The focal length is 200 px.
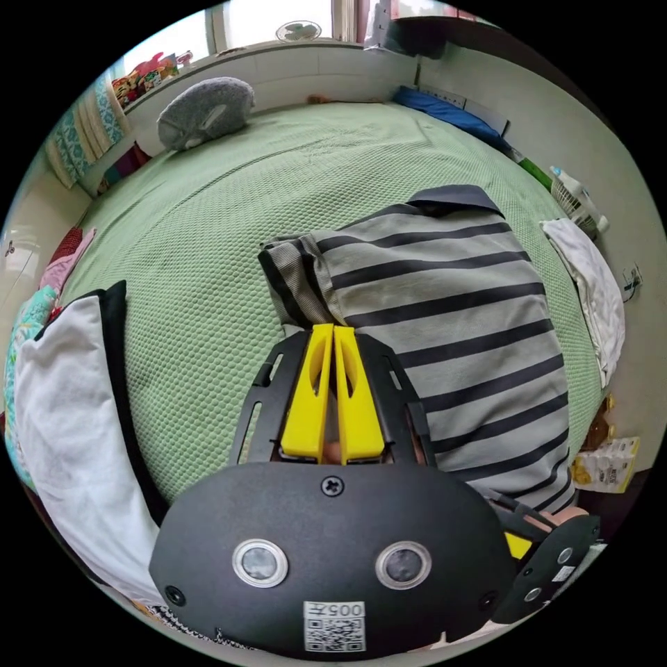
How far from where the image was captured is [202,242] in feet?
0.734

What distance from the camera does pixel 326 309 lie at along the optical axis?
181 millimetres

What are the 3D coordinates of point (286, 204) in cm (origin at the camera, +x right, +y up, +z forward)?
(-7.1, 19.4, 23.8)

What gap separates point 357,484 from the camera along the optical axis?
0.047m

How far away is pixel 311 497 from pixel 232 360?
16.9 centimetres

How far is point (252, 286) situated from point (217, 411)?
0.455 ft

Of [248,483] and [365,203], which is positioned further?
[365,203]

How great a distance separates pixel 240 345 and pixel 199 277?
0.116 metres

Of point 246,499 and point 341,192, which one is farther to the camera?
point 341,192

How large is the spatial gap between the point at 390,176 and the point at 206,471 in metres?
0.497

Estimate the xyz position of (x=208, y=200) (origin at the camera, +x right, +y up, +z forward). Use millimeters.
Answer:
(-239, 259, 262)

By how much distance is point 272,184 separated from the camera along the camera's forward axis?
0.868 ft

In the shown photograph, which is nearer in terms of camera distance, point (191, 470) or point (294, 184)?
point (191, 470)

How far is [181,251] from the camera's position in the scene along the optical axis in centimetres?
22.2

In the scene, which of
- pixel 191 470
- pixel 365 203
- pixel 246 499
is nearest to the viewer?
pixel 246 499

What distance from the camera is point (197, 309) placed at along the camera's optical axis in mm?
195

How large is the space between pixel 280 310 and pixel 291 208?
0.543 feet

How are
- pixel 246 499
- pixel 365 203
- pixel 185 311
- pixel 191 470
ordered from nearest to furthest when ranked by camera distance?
pixel 246 499 → pixel 191 470 → pixel 185 311 → pixel 365 203

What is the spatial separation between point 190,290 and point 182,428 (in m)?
0.164

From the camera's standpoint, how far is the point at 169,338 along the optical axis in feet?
0.600

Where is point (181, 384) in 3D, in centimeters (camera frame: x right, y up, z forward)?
(-16.9, -5.0, 17.1)

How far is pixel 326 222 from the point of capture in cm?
23.0

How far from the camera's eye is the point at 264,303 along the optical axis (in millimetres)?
198
